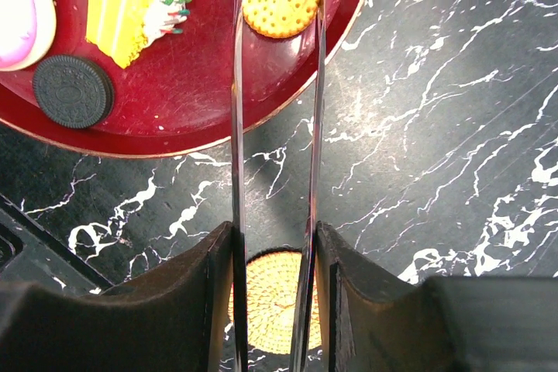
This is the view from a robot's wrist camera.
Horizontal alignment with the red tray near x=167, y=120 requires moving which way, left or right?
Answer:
left
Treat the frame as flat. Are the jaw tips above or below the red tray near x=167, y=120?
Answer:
below
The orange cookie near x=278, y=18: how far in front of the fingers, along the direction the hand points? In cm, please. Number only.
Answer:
12.3
